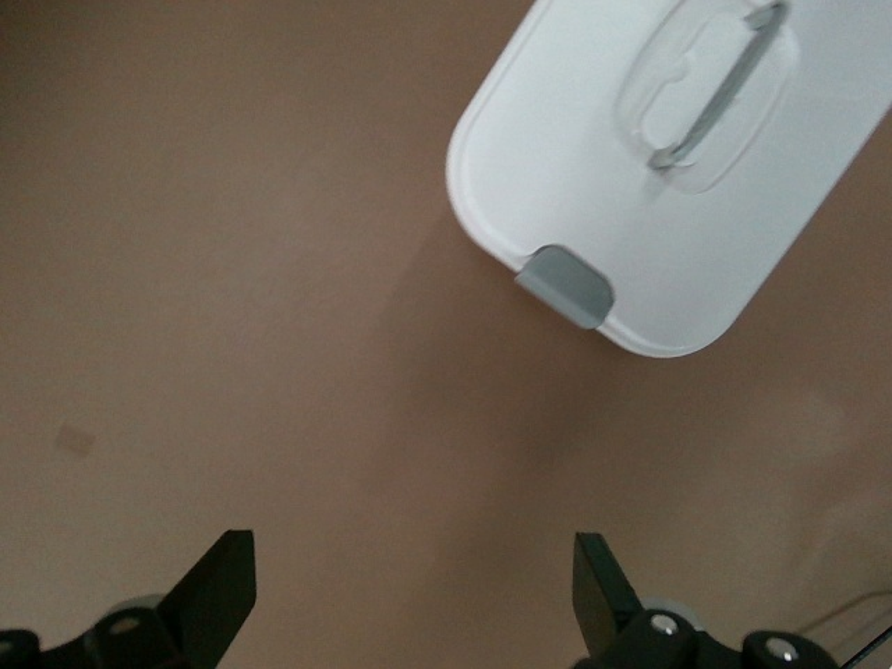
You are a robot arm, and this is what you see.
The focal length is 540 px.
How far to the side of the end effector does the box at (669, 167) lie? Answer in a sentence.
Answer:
Taken left-right from the claw, the box at (669, 167) is located 15.6 cm to the right.
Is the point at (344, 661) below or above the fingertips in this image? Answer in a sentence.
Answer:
The point at (344, 661) appears below the fingertips in the image.
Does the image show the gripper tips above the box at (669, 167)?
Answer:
No.
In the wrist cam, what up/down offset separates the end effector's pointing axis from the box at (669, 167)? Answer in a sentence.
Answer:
The up/down move of the end effector in its own frame that lines it up with the box at (669, 167) is 16.0 cm up.
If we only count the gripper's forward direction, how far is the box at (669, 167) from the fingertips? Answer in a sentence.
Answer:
The axial distance from the jaws to the box at (669, 167) is 21.0 cm.
